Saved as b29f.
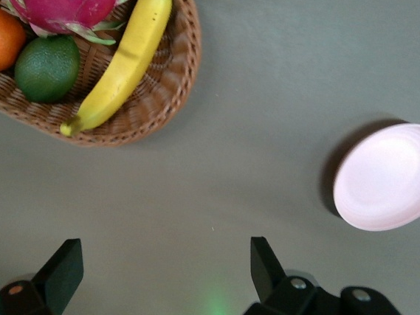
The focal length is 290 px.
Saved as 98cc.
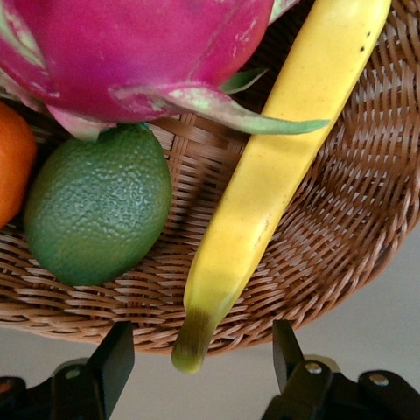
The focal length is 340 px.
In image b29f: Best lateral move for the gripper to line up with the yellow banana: left.
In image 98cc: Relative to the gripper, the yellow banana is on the right.
